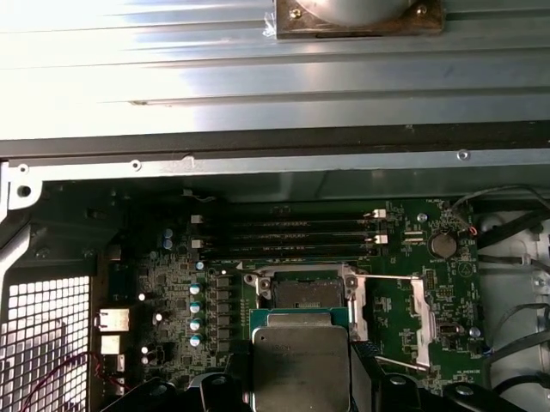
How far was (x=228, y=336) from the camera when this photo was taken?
0.274 m

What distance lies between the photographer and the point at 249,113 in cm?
31.9

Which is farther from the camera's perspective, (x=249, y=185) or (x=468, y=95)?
(x=468, y=95)

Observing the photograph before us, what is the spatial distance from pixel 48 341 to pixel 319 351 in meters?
0.173

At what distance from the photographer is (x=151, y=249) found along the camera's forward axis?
29.0 centimetres

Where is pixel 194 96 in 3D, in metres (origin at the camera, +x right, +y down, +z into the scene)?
(-0.077, -0.109, 0.323)

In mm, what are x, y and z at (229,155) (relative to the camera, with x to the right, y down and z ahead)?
(-19, -23, 144)

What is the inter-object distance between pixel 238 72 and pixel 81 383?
288mm

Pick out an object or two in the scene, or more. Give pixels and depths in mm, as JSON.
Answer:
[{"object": "cpu cover", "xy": [423, 318], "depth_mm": 222}, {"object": "ribbed tabletop", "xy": [259, 77], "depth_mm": 324}]

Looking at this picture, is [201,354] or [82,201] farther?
[201,354]

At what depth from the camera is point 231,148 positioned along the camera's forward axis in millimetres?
143

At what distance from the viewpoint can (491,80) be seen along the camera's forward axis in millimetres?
315

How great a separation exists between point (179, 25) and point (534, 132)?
0.318m

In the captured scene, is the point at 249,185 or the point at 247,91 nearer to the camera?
the point at 249,185

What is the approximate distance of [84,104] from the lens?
1.071 ft

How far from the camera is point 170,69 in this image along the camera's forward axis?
1.074 feet

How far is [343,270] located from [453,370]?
118mm

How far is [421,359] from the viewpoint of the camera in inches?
8.74
